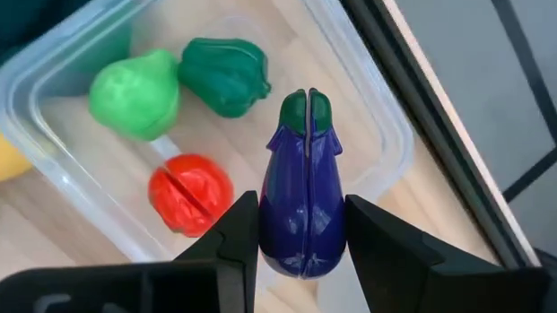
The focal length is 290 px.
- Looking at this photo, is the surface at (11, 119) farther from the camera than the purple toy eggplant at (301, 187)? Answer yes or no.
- yes
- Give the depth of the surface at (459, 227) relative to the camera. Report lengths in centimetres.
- 29.4 centimetres
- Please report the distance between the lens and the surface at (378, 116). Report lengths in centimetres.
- 19.8 centimetres
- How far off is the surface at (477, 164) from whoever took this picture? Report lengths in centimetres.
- 26.6 centimetres
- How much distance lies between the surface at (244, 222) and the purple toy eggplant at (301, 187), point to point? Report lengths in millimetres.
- 27 millimetres
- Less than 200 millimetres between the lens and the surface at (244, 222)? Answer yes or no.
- yes
